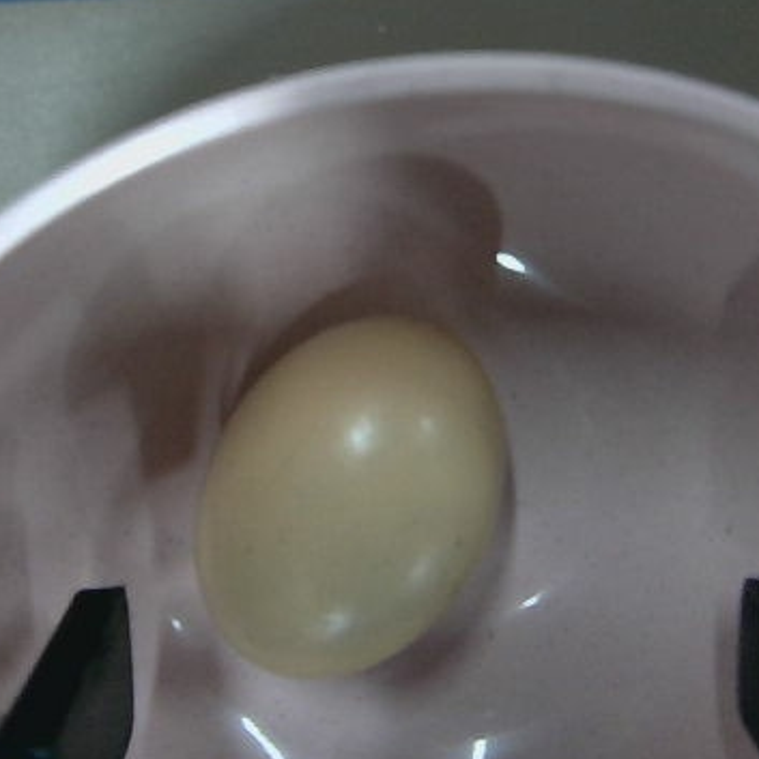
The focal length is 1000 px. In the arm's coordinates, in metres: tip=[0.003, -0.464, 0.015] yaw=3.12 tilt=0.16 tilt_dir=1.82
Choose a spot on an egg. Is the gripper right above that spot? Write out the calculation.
Egg: at (351, 497)
Going straight down, the gripper lands at: (412, 532)
Offset right in the image ≈ -0.013 m
Offset up in the image ≈ 0.031 m
Image right, in the arm's axes = (cos(yaw), sin(yaw)) = (cos(3.12), sin(3.12)) = (-1.000, 0.022)
Image up, in the arm's axes = (-sin(yaw), cos(yaw)) = (-0.022, -1.000)
Move = offset right × image right + offset up × image up = -0.013 × (-1.000, 0.022) + 0.031 × (-0.022, -1.000) = (0.012, -0.031) m
Goal = tip + move = (0.003, -0.464) + (0.012, -0.031) = (0.015, -0.495) m
Length of the move = √(0.012² + (-0.031)²) = 0.033 m
Lined up (within 0.02 m)? 0.033 ≥ 0.02, so no
